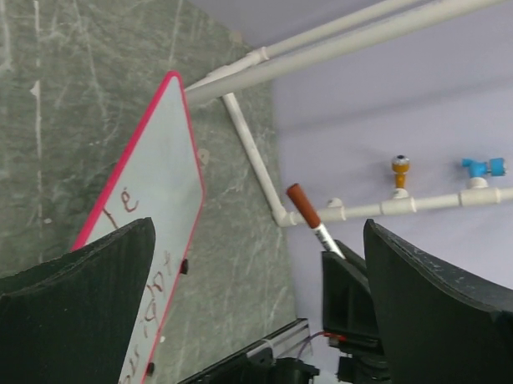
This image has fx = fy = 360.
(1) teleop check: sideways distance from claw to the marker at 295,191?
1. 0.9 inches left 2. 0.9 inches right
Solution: 2
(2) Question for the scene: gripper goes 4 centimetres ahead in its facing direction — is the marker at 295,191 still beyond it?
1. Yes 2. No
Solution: 1
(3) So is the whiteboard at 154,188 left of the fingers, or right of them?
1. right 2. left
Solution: 2
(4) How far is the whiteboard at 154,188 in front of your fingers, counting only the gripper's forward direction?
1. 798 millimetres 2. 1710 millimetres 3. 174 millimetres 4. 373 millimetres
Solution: 3
